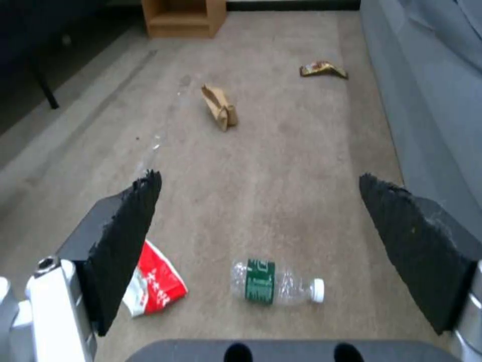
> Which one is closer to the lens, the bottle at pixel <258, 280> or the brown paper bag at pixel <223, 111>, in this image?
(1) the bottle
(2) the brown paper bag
1
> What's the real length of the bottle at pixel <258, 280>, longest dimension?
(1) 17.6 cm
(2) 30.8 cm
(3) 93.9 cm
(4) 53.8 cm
1
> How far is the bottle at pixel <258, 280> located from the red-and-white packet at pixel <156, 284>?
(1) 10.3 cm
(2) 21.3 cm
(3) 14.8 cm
2
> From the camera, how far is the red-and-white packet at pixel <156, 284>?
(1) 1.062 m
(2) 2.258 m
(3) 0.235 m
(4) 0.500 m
4
